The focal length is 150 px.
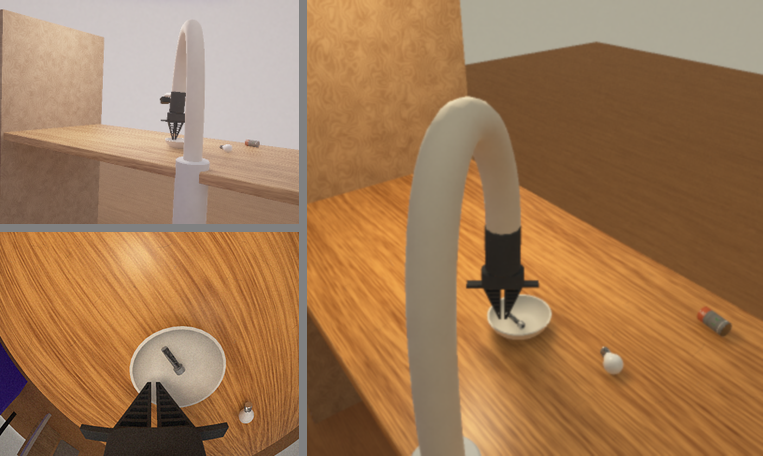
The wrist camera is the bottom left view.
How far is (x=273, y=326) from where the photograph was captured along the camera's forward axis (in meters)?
0.146

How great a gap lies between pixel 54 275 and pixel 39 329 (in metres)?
0.082

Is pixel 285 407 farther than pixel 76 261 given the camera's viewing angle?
Yes

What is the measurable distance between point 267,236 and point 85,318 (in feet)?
0.826

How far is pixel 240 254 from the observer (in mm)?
118

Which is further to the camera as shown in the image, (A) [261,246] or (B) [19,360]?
(B) [19,360]

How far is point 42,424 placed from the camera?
1.195 metres

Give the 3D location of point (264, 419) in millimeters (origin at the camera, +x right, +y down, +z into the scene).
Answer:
(254, 170, 222)

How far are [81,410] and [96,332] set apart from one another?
0.536ft

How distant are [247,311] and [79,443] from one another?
2.399 metres

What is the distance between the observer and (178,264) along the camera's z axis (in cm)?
13.2

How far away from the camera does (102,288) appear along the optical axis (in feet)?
0.480

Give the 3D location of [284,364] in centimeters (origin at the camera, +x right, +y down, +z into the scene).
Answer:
(22.4, 3.5, 16.6)

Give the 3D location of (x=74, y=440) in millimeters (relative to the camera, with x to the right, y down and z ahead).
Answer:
(-1086, 1370, 1578)

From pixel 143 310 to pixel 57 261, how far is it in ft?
0.418

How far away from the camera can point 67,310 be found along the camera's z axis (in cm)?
15.8

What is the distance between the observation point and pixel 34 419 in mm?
1544

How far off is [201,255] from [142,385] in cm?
15.9

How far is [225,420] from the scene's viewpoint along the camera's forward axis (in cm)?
21.9

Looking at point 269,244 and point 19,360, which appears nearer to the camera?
point 269,244

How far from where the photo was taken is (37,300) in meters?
0.154
